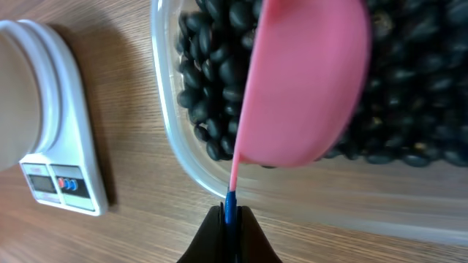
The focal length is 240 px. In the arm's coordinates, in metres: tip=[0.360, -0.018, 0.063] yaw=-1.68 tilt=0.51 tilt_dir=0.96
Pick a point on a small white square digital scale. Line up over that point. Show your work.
Small white square digital scale: at (61, 169)
Spot straight below the gripper: (281, 162)
Error right in the picture: about -0.248 m
Error up in the picture: about -0.042 m
Picture right, in the arm's axes = (cos(yaw), sin(yaw)) = (cos(-1.68), sin(-1.68)) = (-0.109, -0.994)
Picture up, in the arm's axes = (-sin(yaw), cos(yaw)) = (0.994, -0.109)
Move = error right * picture right + error up * picture up = -0.248 * (-0.109, -0.994) + (-0.042) * (0.994, -0.109) = (-0.015, 0.251) m
Goal = tip + move = (0.360, -0.018) + (-0.015, 0.251) = (0.345, 0.233) m
Distance to move = sqrt((-0.015)^2 + 0.251^2) = 0.251 m
Lined up already (within 0.02 m)? 0.251 >= 0.02, so no
